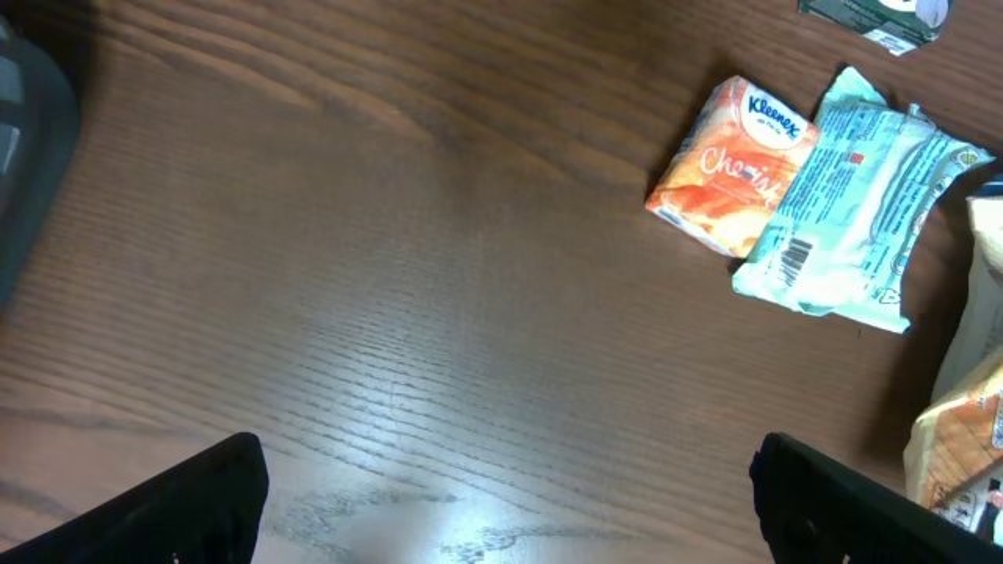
A grasp on the orange Kleenex pack at (x=746, y=149) requires a jaw opening of about 2.1 in.
The 3D distance between the green packet at (x=823, y=267) and the orange Kleenex pack at (x=746, y=149) comes to 2.8 in.
In this image, the depth of the green packet at (x=823, y=267) is roughly 9.8 in.
